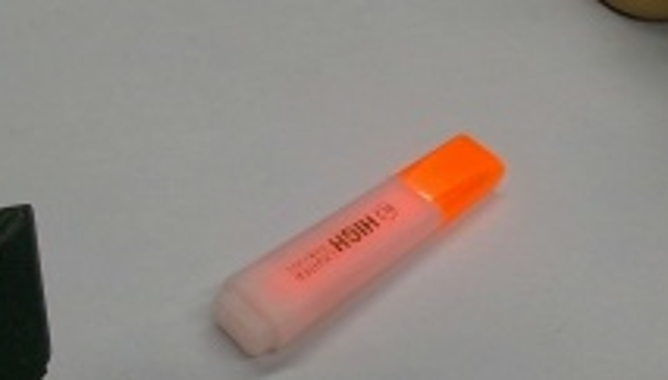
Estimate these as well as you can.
which farther the surface at (299, 249) vs the surface at (581, 17):
The surface at (581, 17)
the orange highlighter at (365, 243) depth value:
20.7 centimetres
closest to lens, the surface at (399, 227) or the surface at (647, 111):
The surface at (399, 227)
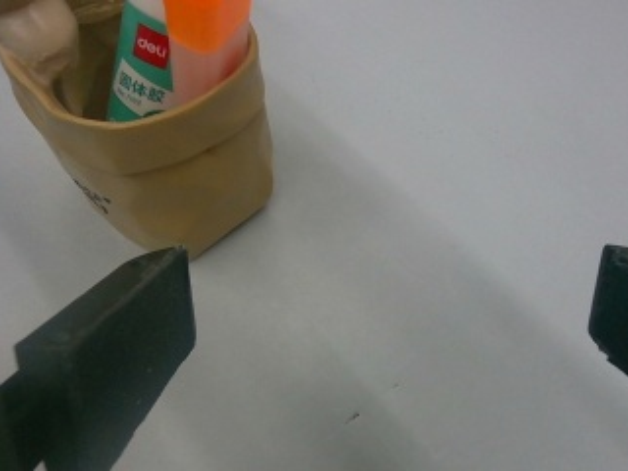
which farther the surface at (110, 434) vs the pouch at (171, 167):
The pouch at (171, 167)
the surface at (303, 59) depth value:
24.1 centimetres
closest to lens, the surface at (161, 452) or the surface at (617, 136):
The surface at (161, 452)
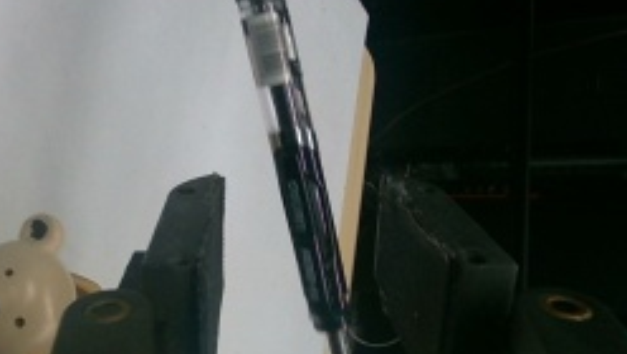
which farther the pen at (299, 170) vs the surface at (82, 150):
The surface at (82, 150)
the surface at (625, 297) depth value:
163.2 centimetres
closest to lens, the surface at (11, 236) or the surface at (410, 77):
The surface at (11, 236)
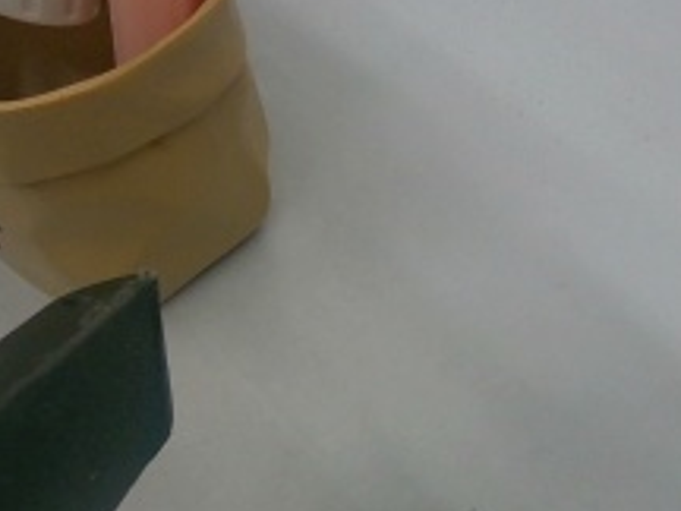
which farther the surface at (310, 216) vs the pouch at (83, 171):
The surface at (310, 216)
the surface at (597, 503) depth value:
15.0 centimetres
closest to lens, the surface at (572, 61) or the surface at (231, 159):
The surface at (231, 159)
